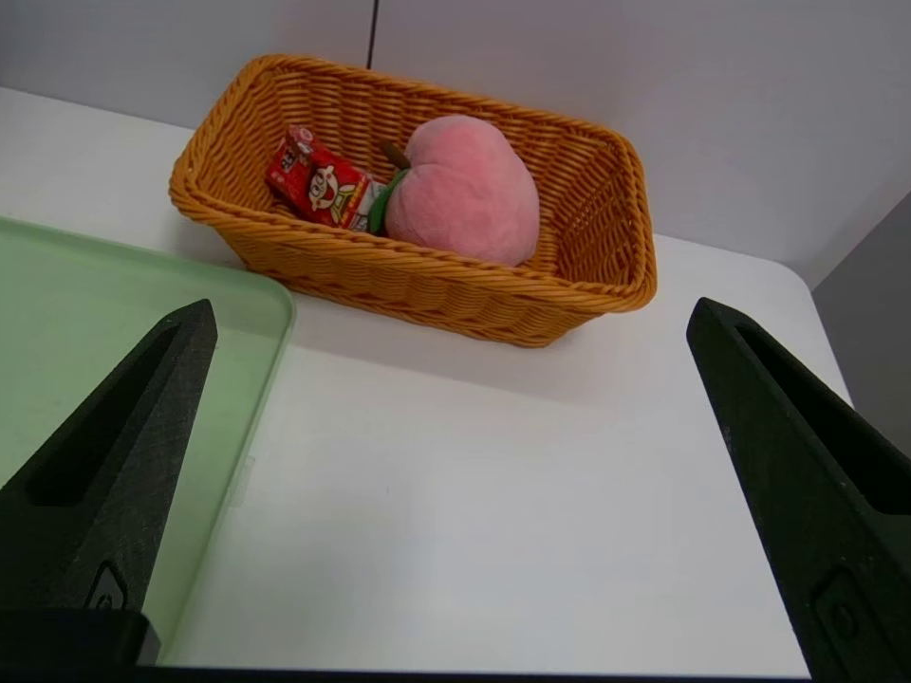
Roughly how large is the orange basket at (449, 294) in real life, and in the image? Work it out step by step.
True size ≈ 29.2 cm
Edges: (185, 148), (655, 258)
Size in pixels = sqrt((655 - 185)^2 + (258 - 148)^2) = 483 px
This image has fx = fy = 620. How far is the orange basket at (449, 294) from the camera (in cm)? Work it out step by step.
Distance = focal length * true size / size in pixels = 620 * 29.2 / 483 = 37.5 cm
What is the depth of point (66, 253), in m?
0.42
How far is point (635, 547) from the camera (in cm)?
34.4
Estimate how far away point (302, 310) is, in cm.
41.9
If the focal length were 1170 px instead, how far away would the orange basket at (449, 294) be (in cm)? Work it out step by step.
Distance = focal length * true size / size in pixels = 1170 * 29.2 / 483 = 70.7 cm
